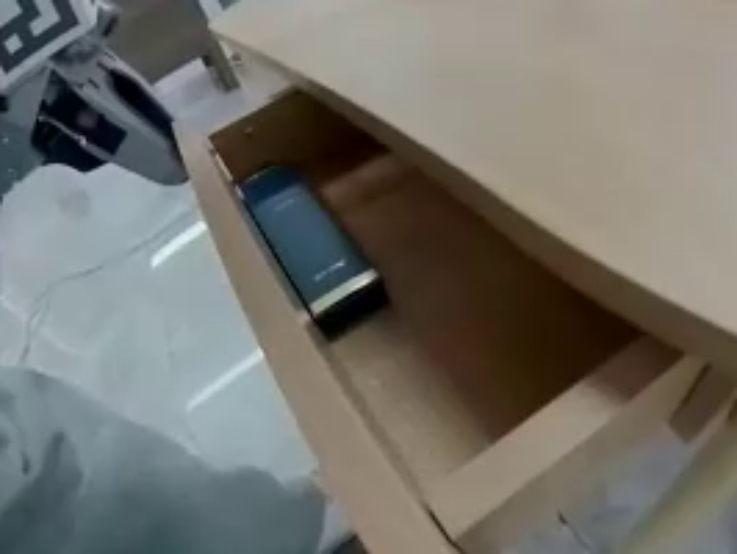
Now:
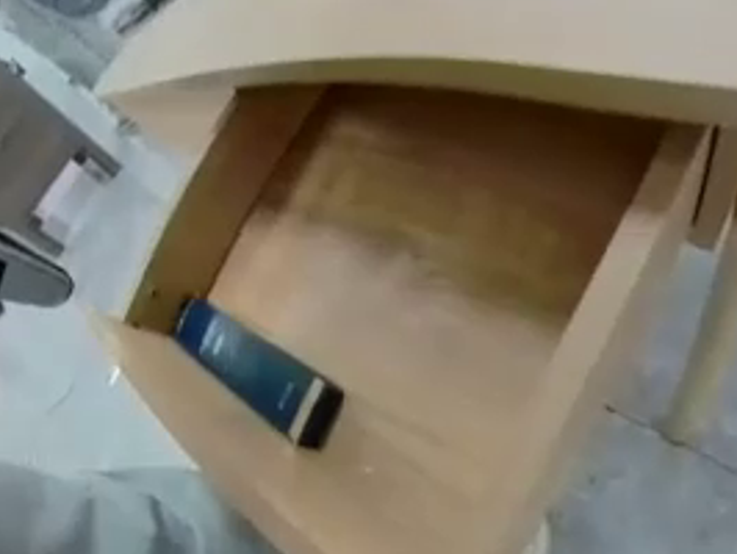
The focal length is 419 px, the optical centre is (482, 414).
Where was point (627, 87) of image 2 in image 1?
[610, 280]
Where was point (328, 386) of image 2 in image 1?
moved
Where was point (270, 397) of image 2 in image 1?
moved
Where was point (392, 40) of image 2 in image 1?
[426, 113]
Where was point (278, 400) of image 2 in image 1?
moved
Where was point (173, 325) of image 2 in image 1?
moved
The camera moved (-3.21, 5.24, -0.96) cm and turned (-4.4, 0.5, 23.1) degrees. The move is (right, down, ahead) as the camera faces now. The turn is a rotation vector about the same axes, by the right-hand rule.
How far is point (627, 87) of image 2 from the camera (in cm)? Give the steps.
Same point in image 1: (610, 280)
Lens distortion: too large to triangulate
Estimated depth ≈ 11.2 cm
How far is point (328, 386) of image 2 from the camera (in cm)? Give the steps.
Same point in image 1: it moved, so can't triangulate
Estimated depth ≈ 24.2 cm
